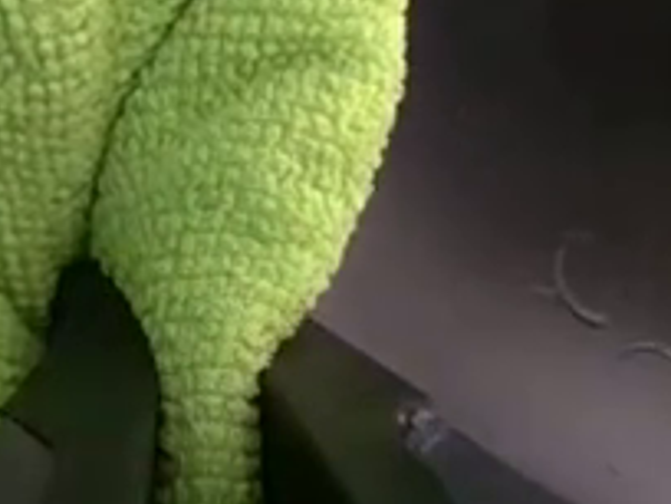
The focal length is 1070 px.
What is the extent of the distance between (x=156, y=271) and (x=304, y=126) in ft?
0.060

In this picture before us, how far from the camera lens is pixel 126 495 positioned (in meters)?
0.064

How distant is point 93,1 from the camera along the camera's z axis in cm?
9.7

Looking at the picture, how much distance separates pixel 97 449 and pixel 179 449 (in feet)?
0.049

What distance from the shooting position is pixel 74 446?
69mm

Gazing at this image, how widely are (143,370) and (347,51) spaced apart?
0.035m

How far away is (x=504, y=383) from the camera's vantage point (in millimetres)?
240

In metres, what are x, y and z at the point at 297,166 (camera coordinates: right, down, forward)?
(-0.003, -0.007, 0.094)

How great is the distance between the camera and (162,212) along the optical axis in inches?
3.69

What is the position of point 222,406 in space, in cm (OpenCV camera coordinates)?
(-0.9, 1.2, 8.4)

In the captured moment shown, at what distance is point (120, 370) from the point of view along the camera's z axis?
8.2 centimetres

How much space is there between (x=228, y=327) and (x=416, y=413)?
0.63 inches

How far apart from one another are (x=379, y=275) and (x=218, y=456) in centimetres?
12.3

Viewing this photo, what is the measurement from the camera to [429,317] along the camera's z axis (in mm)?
218

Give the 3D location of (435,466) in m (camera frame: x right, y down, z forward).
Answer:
(0.006, 0.013, 0.072)

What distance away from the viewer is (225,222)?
9.1 centimetres

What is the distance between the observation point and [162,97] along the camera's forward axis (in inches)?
3.89
